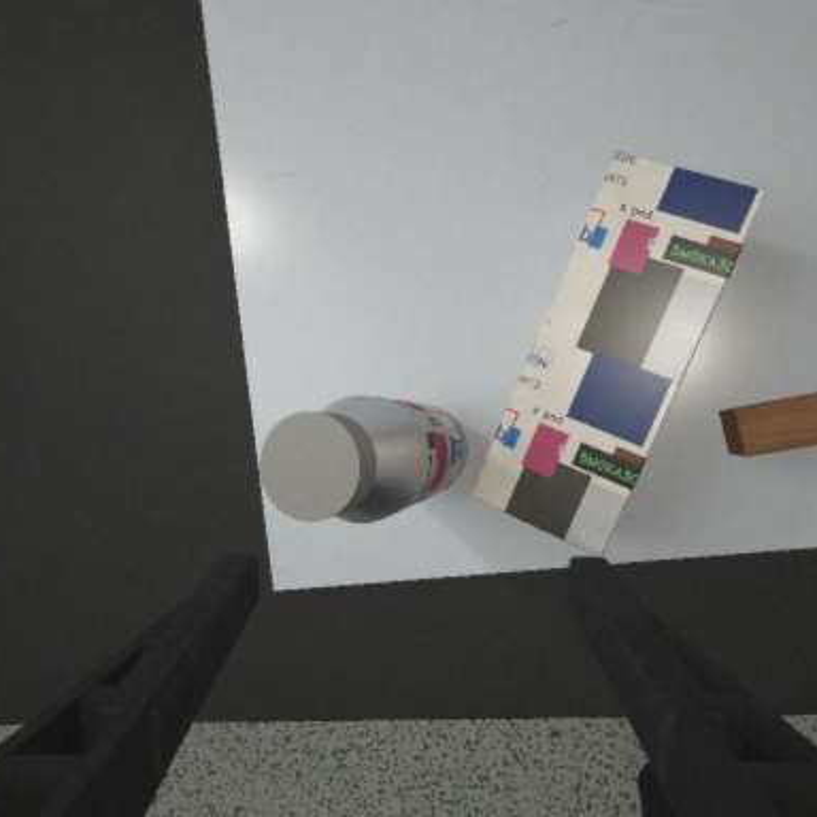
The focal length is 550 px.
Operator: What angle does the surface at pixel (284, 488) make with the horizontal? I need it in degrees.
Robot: 0 deg
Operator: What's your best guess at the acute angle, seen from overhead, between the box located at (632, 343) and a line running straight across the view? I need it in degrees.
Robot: 67 deg
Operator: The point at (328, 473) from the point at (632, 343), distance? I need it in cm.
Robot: 11.8 centimeters
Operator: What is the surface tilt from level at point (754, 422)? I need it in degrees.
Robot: 0 deg
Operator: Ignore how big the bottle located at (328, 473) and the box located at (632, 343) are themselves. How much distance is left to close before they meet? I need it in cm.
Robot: 1.3 centimeters
